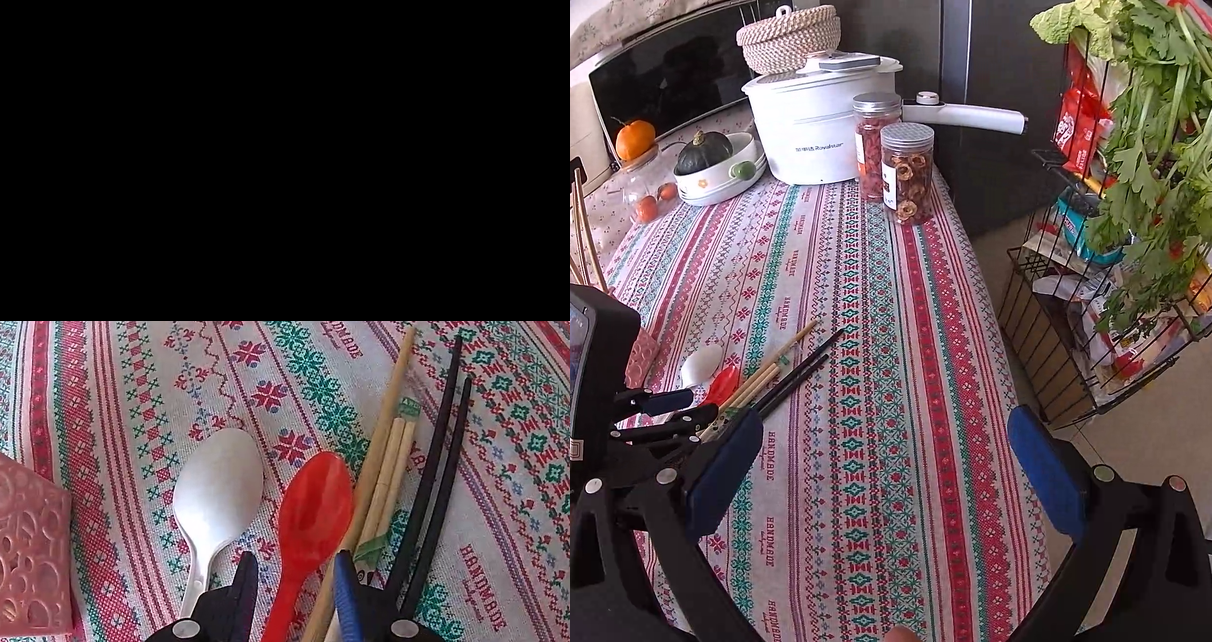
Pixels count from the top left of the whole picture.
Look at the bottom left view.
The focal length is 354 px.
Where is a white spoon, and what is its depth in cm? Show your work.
Pixel: (215, 492)
Endpoints: (172, 496), (237, 540)
Size in the image = sqrt((237 - 172)^2 + (540 - 496)^2) = 78 px
True size: about 3.1 cm
Distance = focal length * true size / size in the image = 354 * 3.1 / 78 = 14.1 cm
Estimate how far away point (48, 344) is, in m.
0.18
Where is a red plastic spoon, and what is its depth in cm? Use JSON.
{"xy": [298, 538], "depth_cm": 13.1}
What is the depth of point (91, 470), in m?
0.15
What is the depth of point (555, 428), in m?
0.15
